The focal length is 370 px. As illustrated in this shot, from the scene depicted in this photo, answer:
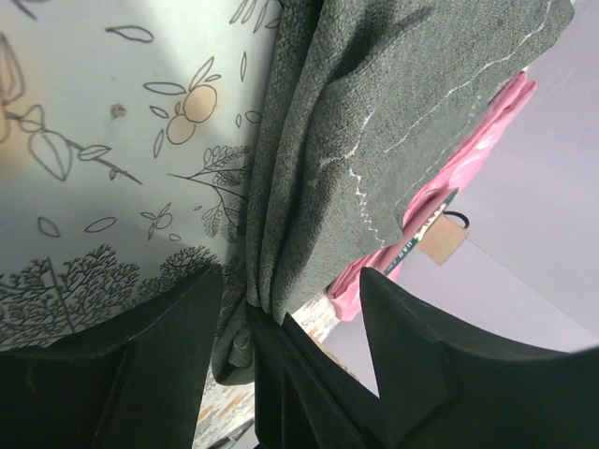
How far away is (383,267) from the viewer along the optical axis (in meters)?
0.53

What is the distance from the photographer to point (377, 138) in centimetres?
17.4

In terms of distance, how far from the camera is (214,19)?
7.4 centimetres

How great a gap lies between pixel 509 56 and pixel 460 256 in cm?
89.2

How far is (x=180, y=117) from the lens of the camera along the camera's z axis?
8.4 centimetres

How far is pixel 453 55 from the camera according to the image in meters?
0.16

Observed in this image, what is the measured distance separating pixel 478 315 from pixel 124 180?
40.66 inches

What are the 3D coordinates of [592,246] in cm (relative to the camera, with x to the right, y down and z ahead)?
(55.4, 3.4, 66.7)

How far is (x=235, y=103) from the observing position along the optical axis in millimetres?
95

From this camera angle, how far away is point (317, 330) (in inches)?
25.20

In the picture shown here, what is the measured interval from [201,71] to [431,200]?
0.50m

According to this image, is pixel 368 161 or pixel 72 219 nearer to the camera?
pixel 72 219

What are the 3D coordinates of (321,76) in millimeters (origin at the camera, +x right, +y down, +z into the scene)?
(7, -38, 93)

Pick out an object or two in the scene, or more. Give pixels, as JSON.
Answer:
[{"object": "gathered napkin", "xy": [374, 122]}]

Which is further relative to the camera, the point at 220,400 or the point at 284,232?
the point at 220,400

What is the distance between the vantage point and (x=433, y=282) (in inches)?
38.83

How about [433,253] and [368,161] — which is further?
[433,253]

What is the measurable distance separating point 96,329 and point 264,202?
0.221ft
